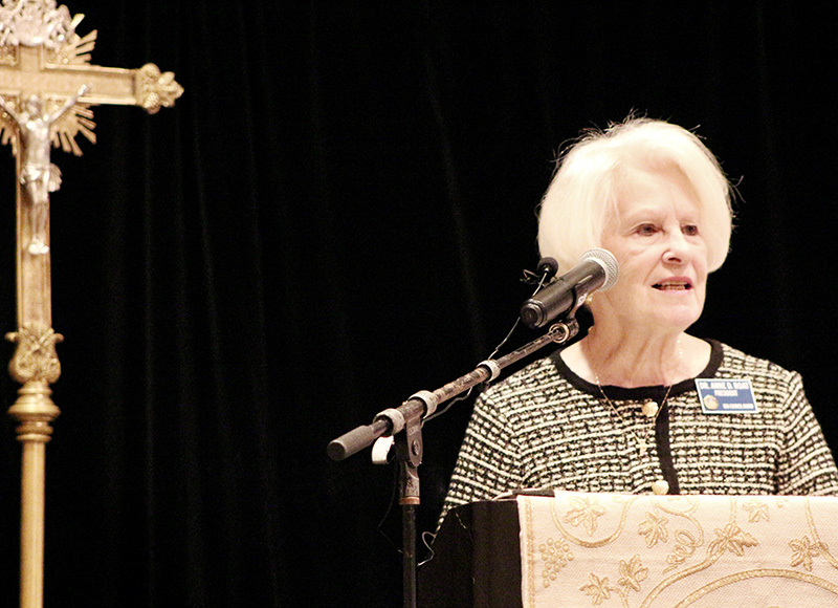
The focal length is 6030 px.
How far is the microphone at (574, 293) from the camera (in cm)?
720.2
